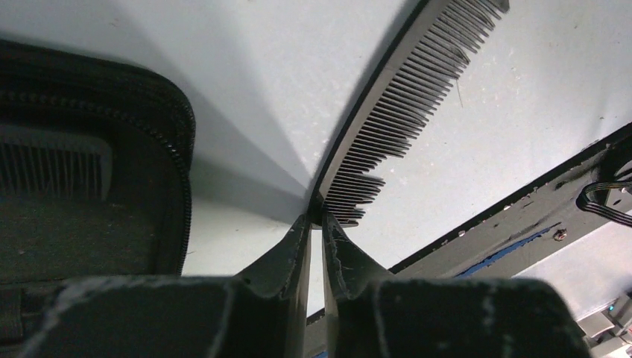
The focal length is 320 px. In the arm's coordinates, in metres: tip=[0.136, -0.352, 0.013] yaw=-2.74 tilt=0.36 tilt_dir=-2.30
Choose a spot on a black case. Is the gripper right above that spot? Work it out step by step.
Black case: pixel (77, 231)
Where the gripper would land: (313, 216)
Offset right in the image ≈ -0.085 m
Offset up in the image ≈ 0.030 m (measured in the arm's xy plane; from this camera angle, the point appears below the landing spot)
Image right, in the arm's axes = (cos(yaw), sin(yaw)) = (cos(-2.74), sin(-2.74)) = (-0.920, -0.391)
Image up, in the arm's axes = (-sin(yaw), cos(yaw)) = (0.391, -0.920)
Move = offset right × image right + offset up × image up = -0.085 × (-0.920, -0.391) + 0.030 × (0.391, -0.920) = (0.090, 0.006) m
Target = tip + move = (0.136, -0.352) + (0.090, 0.006) = (0.226, -0.346) m
Length of the move = √(0.090² + 0.006²) = 0.090 m
Lined up (within 0.02 m)? 0.090 ≥ 0.02, so no
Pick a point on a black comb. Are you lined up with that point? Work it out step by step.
Black comb: pixel (449, 25)
Where the gripper would land: (313, 216)
Offset right in the image ≈ 0.049 m
Offset up in the image ≈ 0.081 m
Image right, in the arm's axes = (cos(yaw), sin(yaw)) = (cos(-2.74), sin(-2.74)) = (-0.920, -0.391)
Image up, in the arm's axes = (-sin(yaw), cos(yaw)) = (0.391, -0.920)
Move = offset right × image right + offset up × image up = 0.049 × (-0.920, -0.391) + 0.081 × (0.391, -0.920) = (-0.013, -0.094) m
Target = tip + move = (0.136, -0.352) + (-0.013, -0.094) = (0.123, -0.446) m
Length of the move = √((-0.013)² + (-0.094)²) = 0.095 m
Lined up (within 0.02 m)? 0.095 ≥ 0.02, so no
